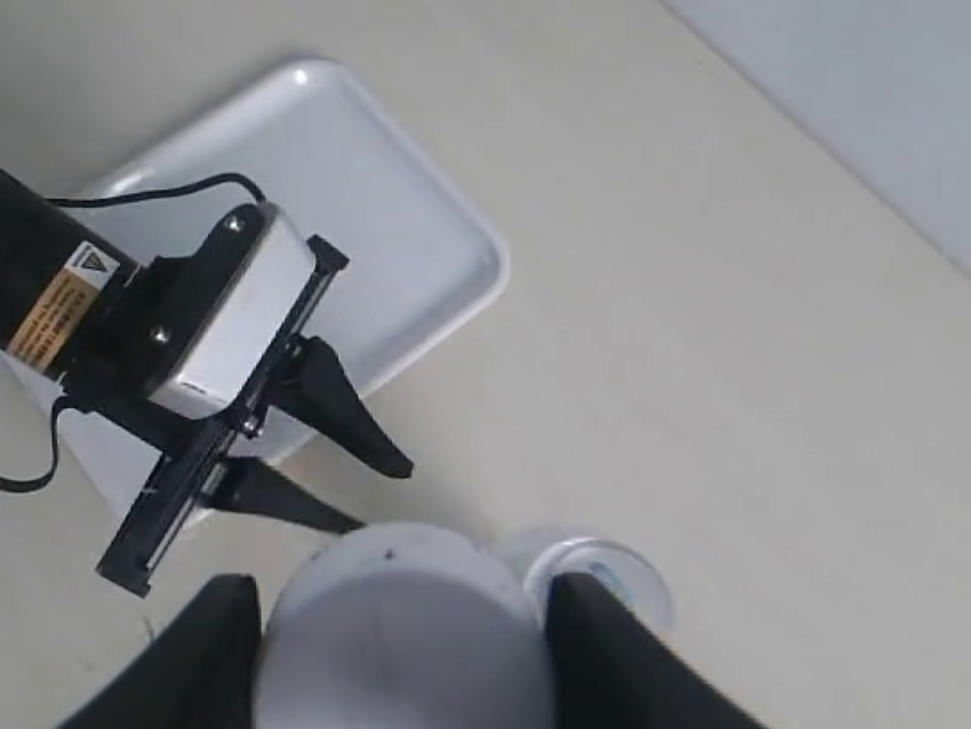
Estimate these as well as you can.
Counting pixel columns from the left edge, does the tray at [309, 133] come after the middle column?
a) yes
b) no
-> b)
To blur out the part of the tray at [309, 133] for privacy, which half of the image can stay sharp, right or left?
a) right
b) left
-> a)
